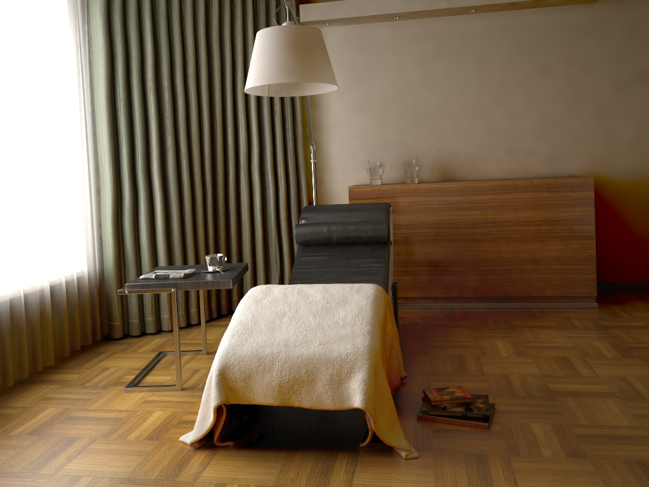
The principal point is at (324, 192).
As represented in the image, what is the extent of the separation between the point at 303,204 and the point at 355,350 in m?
2.38

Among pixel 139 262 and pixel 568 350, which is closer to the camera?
pixel 568 350

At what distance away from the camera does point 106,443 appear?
2169 mm

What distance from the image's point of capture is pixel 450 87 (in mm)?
4339

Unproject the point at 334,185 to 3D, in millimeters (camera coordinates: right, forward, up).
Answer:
(85, 4530, 62)

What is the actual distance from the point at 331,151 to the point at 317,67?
202 centimetres

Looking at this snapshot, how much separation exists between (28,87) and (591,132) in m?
3.76

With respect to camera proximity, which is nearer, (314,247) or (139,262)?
(314,247)

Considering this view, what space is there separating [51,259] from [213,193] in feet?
3.97

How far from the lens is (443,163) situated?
4373mm

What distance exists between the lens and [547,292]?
3859mm

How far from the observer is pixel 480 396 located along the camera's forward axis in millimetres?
2347

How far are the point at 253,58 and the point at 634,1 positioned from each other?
3.09m

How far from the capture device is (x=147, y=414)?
7.94 feet

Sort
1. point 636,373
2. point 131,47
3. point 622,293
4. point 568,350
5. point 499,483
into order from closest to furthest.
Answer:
point 499,483 → point 636,373 → point 568,350 → point 131,47 → point 622,293

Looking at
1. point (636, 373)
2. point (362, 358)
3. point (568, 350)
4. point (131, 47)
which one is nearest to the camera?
point (362, 358)

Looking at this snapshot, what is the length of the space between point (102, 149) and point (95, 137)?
11 centimetres

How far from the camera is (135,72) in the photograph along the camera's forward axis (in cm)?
358

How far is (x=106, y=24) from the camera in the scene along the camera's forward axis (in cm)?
347

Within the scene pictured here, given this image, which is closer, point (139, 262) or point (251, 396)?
point (251, 396)

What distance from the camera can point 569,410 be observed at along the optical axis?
227 cm

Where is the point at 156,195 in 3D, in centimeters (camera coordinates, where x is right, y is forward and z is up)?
(-110, 366, -2)

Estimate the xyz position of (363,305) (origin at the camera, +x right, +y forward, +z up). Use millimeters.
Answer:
(157, 2249, -451)
